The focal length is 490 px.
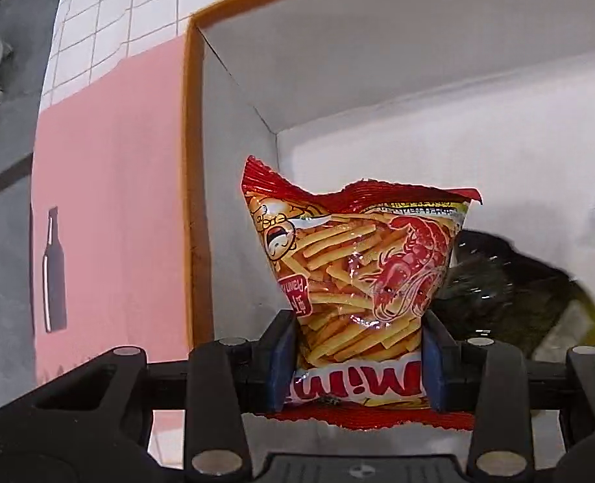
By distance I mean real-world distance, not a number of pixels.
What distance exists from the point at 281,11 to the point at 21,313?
3.003 ft

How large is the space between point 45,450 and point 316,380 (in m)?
0.084

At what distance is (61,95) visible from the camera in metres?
0.403

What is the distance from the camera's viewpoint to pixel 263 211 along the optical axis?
14.9cm

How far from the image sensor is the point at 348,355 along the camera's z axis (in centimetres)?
13.1

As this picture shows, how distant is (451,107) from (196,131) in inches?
6.19

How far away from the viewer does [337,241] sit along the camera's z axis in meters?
0.141

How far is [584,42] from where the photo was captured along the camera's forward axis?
0.234 meters

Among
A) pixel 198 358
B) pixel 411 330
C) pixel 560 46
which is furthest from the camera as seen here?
pixel 560 46

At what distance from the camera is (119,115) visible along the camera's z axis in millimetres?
361

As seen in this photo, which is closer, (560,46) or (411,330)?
(411,330)

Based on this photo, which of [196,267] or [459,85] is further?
[459,85]

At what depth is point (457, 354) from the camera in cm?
10.4

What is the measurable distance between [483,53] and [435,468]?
0.801ft

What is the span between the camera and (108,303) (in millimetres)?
309

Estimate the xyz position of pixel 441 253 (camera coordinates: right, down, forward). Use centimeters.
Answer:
(4.2, 0.4, 13.8)

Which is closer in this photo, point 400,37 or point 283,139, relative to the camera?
point 400,37

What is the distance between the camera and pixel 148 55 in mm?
373

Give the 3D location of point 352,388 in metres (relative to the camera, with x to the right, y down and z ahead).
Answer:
(0.014, 0.041, 0.131)

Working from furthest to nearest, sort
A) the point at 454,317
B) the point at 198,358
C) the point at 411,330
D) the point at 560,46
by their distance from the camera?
the point at 560,46 → the point at 454,317 → the point at 411,330 → the point at 198,358

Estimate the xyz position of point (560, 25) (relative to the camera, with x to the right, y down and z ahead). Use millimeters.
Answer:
(145, -120, 222)

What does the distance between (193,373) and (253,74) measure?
0.628 feet

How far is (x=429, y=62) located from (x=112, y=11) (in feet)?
1.110
